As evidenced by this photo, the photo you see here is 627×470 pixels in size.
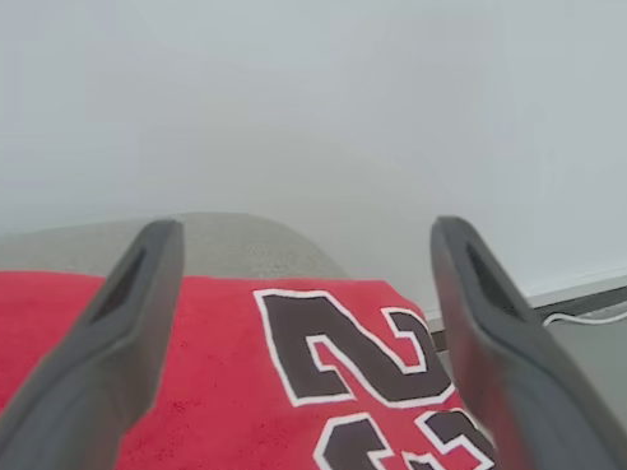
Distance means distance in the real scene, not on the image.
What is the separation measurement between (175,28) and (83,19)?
0.213 ft

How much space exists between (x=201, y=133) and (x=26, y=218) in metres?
0.152

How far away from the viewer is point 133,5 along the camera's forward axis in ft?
1.457

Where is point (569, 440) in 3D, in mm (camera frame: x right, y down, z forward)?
(28, 22, 69)

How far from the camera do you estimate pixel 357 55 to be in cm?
52.2

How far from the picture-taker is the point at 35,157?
1.564ft

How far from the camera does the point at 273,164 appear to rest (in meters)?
0.549

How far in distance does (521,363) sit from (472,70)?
54.0 cm

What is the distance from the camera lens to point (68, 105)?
466 mm

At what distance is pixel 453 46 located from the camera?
554 millimetres

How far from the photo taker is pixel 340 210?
59.8 centimetres

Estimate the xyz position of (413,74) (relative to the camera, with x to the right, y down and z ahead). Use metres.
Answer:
(0.090, -0.144, 0.551)

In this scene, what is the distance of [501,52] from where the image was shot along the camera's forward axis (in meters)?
0.579

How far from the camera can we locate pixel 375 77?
539 mm

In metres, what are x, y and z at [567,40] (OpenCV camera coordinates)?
(0.255, -0.194, 0.604)
